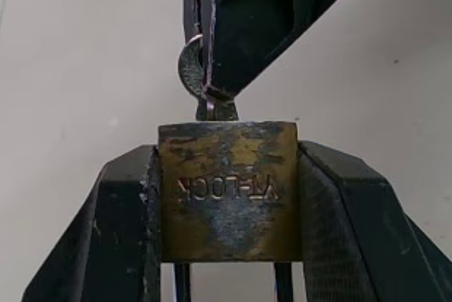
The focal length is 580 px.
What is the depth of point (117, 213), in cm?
7.3
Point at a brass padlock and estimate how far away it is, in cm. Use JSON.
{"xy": [228, 172], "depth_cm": 9.3}
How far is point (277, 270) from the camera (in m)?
0.104
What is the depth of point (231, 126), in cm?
9.3
